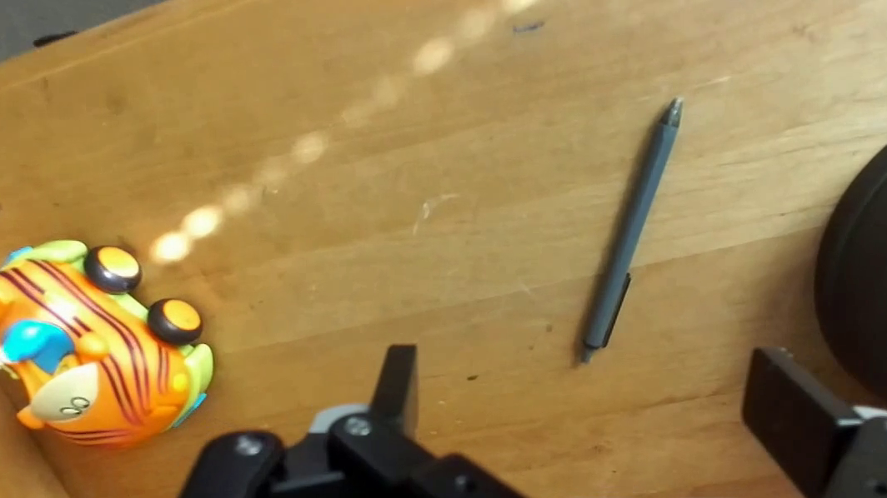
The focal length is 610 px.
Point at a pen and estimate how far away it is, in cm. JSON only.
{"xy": [630, 232], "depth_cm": 30.8}
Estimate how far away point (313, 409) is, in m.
0.378
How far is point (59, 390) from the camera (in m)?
0.307
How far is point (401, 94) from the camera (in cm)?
30.1
